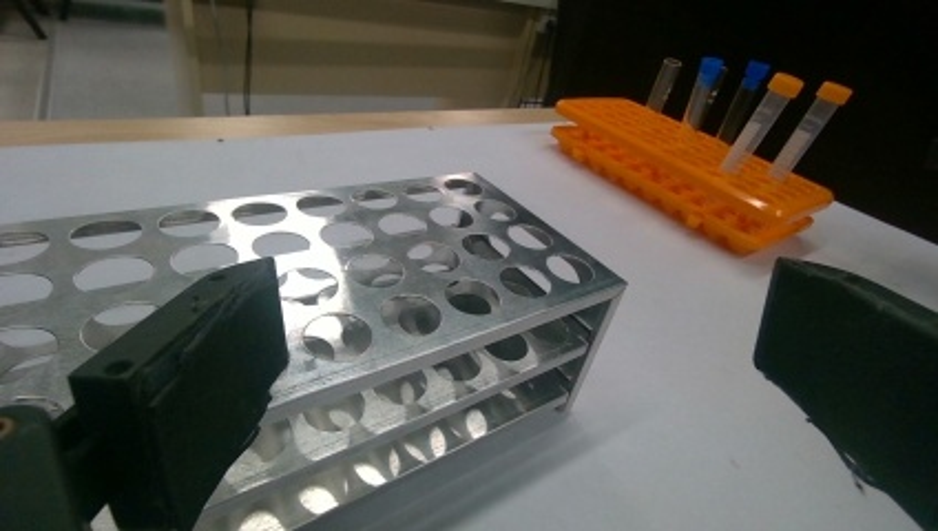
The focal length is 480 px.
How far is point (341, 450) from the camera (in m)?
0.14
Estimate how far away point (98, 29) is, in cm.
288.5
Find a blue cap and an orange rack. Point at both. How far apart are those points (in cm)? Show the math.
Blue cap: at (757, 69), depth ≈ 39.9 cm
Orange rack: at (647, 151), depth ≈ 42.7 cm
Difference in the image plane ≈ 10.4 cm
Depth difference = 42.7 - 39.9 = 2.8 cm
Total distance = √(difference in the image plane² + depth difference²) = √(10.4² + 2.8²) = 10.8 cm
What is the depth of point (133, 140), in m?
0.40
